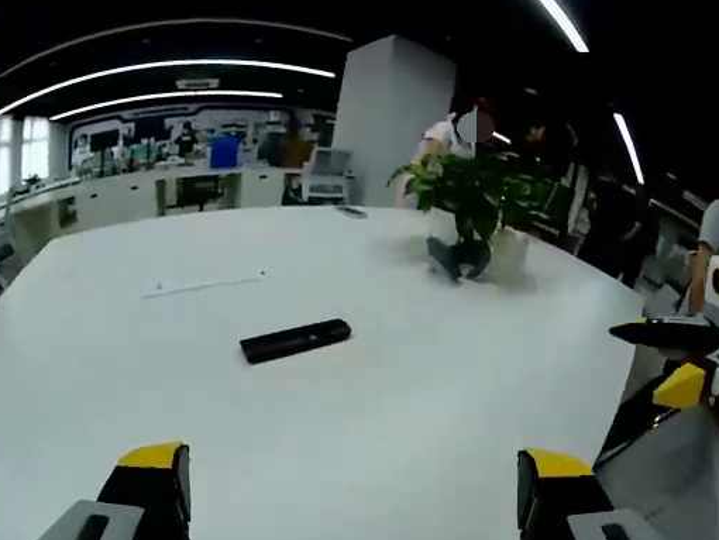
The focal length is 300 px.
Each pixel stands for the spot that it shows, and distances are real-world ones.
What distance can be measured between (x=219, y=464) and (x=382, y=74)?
9.837ft

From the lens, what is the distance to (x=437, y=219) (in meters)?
0.78

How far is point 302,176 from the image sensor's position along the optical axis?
262.7 cm

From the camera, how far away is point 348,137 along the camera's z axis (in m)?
2.99

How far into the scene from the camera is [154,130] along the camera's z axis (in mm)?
3562

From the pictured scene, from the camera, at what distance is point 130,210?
6.032 ft

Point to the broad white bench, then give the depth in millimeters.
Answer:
[357, 419], 279 millimeters

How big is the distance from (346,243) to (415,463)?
0.61m

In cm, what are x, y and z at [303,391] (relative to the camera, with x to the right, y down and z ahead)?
(-6.1, 13.2, 30.4)

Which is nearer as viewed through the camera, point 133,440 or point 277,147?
point 133,440

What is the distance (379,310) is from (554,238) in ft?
5.62

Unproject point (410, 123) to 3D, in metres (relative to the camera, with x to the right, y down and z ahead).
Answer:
(0.484, -1.401, 2.569)

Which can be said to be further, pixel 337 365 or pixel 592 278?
pixel 592 278

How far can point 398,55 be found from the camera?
89.01 inches

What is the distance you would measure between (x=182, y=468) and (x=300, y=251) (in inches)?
24.47

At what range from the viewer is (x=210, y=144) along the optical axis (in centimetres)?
248.9

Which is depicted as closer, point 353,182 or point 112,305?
point 112,305

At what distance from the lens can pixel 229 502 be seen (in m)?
0.17
